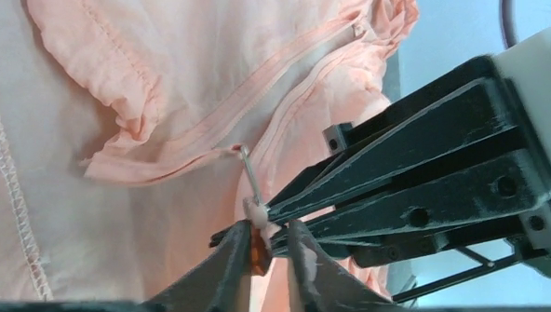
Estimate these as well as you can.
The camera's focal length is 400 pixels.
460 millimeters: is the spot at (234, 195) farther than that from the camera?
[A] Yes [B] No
[B]
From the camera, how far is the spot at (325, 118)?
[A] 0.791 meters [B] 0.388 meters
[B]
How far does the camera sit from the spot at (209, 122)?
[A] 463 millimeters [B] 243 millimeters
[B]
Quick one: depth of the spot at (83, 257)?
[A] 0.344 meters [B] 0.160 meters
[B]
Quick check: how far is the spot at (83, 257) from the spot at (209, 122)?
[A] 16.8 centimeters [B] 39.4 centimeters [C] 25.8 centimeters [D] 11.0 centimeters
[D]
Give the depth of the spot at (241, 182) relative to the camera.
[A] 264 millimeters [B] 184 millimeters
[A]
